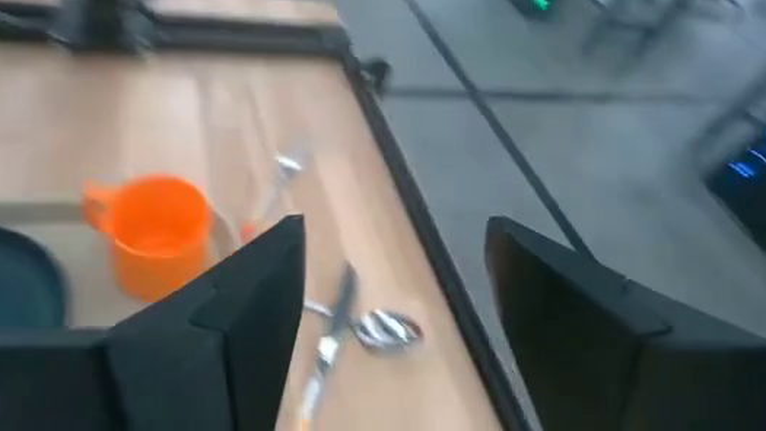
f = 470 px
Relative to the handle at pixel (97, 195), the gripper is on the right.
The correct sideways move for the gripper to avoid the orange cup at pixel (152, 214) is to the right.
